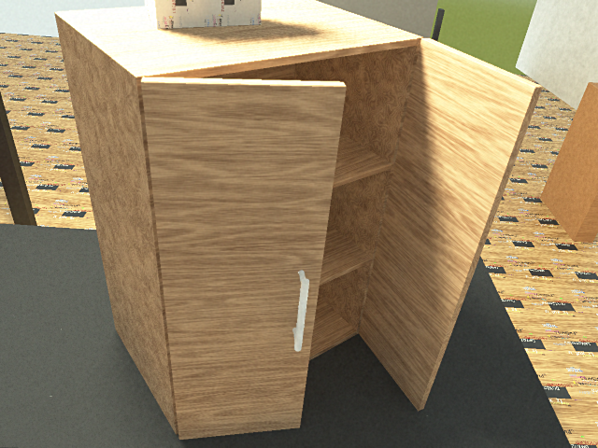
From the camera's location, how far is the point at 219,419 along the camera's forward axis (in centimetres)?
87.4

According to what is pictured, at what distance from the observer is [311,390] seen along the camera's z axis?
3.287 feet

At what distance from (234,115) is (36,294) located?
86.8 cm

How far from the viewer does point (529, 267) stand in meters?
2.556

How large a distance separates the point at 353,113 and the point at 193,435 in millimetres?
660

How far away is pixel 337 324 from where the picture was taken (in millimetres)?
1144

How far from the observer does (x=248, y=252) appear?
26.24 inches

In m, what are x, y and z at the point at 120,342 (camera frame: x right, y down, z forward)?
(-0.387, 0.256, 1.065)

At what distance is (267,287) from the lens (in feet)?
2.325

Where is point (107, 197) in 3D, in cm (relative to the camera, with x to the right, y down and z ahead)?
(-30.4, -4.2, 78.3)

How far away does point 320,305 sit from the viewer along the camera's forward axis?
1.189m

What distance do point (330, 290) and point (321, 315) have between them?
60 mm

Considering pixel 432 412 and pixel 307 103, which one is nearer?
pixel 307 103

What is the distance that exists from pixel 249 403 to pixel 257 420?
0.054 metres

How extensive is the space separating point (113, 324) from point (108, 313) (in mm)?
39

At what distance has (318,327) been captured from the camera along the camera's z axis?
3.712 ft

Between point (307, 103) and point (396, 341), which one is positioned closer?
point (307, 103)

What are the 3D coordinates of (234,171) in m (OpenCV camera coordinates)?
(-0.077, -0.063, 0.592)

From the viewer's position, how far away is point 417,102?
0.798 meters

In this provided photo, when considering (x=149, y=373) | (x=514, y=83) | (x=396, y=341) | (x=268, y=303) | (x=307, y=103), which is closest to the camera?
(x=307, y=103)

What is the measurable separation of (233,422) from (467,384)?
50.4cm

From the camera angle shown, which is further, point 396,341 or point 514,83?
point 396,341

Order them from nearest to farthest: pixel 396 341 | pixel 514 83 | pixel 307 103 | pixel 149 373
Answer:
1. pixel 307 103
2. pixel 514 83
3. pixel 149 373
4. pixel 396 341
